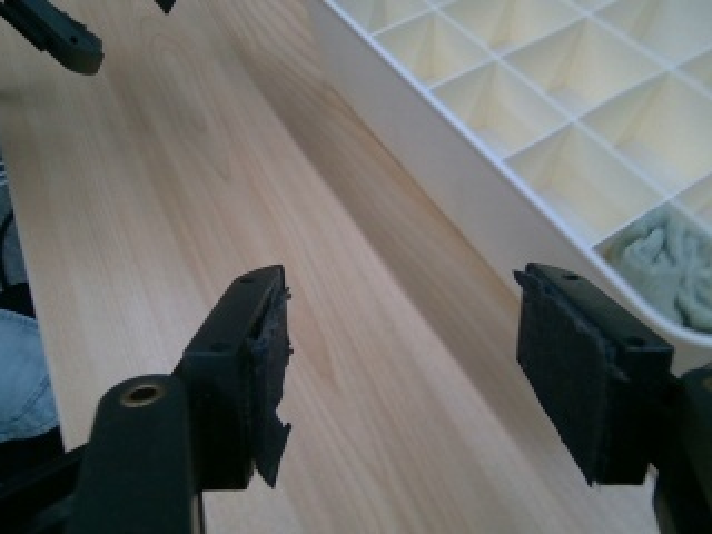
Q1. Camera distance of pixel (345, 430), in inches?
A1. 8.4 in.

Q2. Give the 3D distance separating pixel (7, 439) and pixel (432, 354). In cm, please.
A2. 25.3 cm.

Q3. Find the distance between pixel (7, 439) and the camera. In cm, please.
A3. 28.4 cm.

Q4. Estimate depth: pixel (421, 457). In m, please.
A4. 0.205 m.

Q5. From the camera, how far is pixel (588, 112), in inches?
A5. 9.2 in.

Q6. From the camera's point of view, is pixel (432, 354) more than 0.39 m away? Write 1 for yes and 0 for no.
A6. 0

